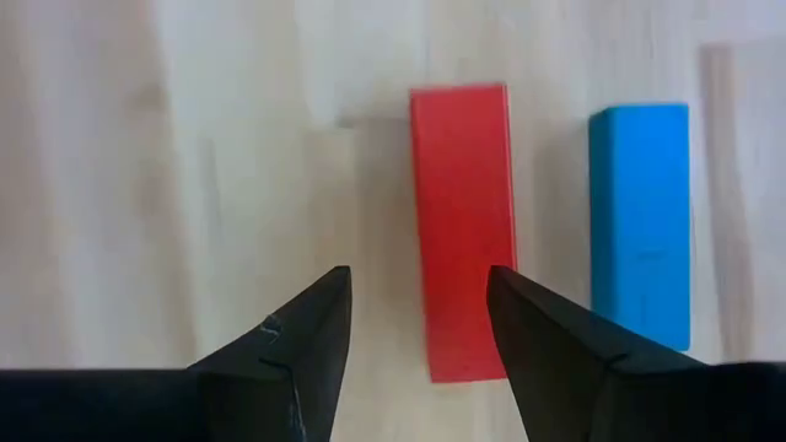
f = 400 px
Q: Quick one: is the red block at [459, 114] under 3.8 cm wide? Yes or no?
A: Yes.
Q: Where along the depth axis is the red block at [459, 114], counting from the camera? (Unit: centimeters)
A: 11.6 cm.
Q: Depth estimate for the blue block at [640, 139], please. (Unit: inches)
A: 4.7 in.
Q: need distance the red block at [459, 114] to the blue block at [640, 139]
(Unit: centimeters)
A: 5.6 cm.
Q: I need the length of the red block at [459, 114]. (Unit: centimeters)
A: 8.6 cm.
